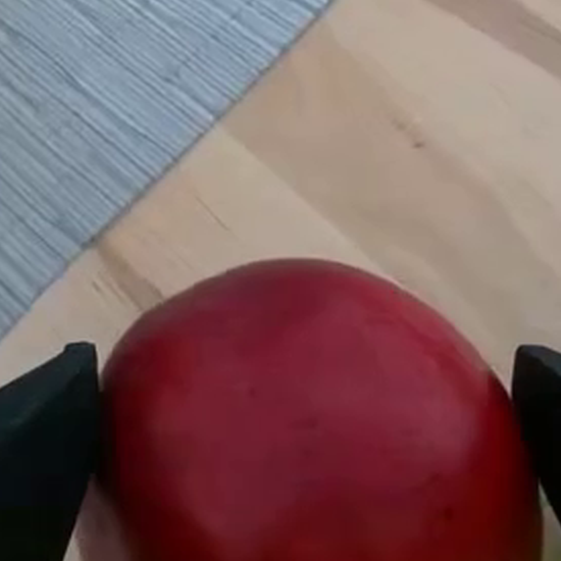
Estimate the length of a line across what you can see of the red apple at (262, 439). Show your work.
Physical size ≈ 6.1 cm
Endpoints: (103, 439), (519, 439)
Size in pixels = 519 - 103 = 416 px
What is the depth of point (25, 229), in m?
0.179
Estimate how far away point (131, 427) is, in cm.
9.4
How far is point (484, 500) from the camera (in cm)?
8.8
